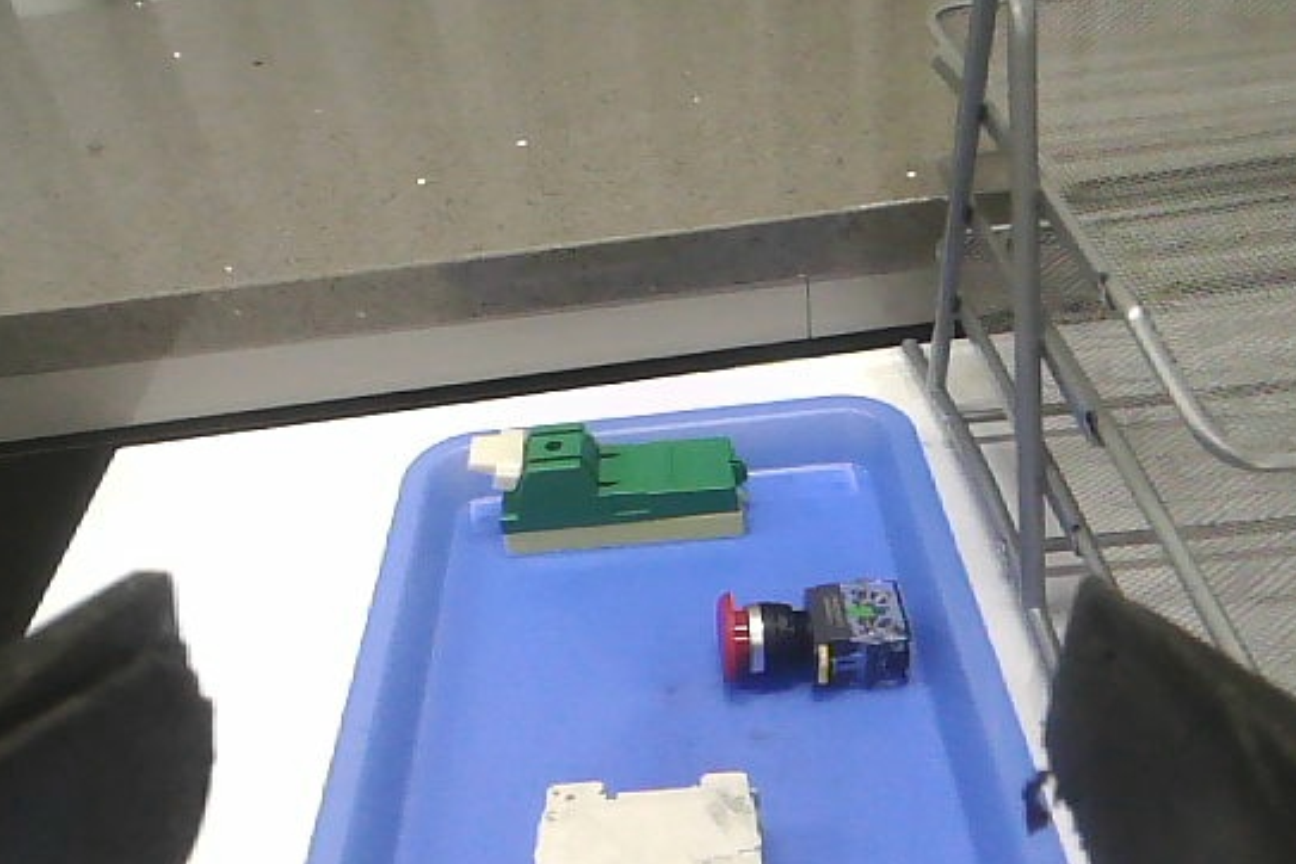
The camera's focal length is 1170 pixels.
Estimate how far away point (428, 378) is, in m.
0.69
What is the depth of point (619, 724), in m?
0.48
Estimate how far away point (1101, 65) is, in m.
0.58
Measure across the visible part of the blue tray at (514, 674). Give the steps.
True size: about 25.5 cm
Opposite edges: (347, 712), (1013, 712)
Apparent size = 1013 - 347 = 666 px
